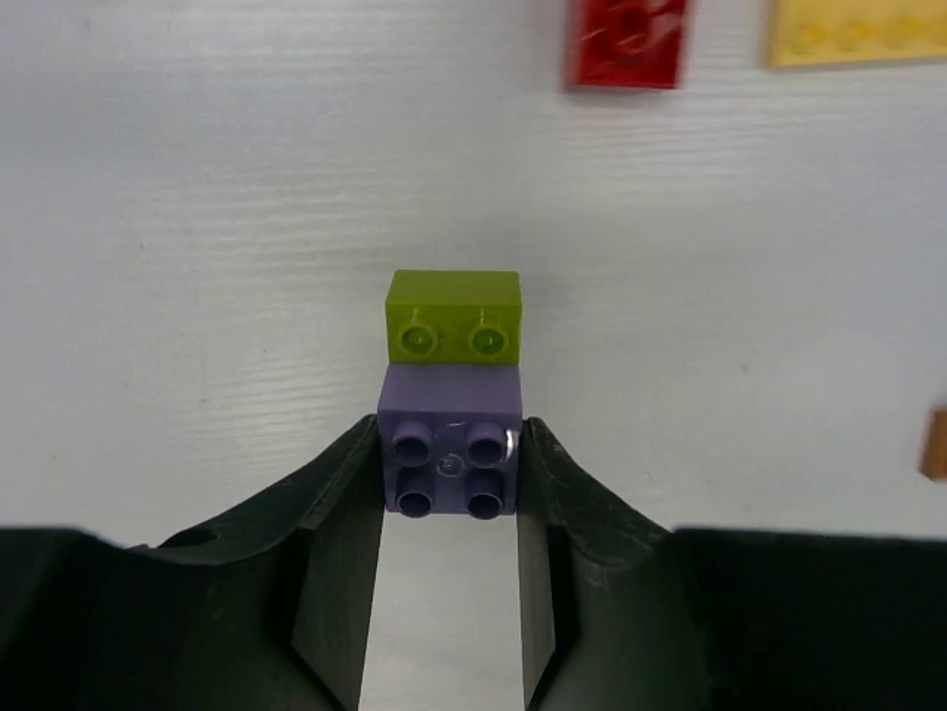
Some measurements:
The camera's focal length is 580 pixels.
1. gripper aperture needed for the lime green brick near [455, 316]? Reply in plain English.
In reality, the lime green brick near [455, 316] is 31 millimetres wide.
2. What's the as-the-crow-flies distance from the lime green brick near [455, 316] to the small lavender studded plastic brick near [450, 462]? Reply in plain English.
Straight-line distance, the lime green brick near [455, 316] to the small lavender studded plastic brick near [450, 462]: 33 millimetres.
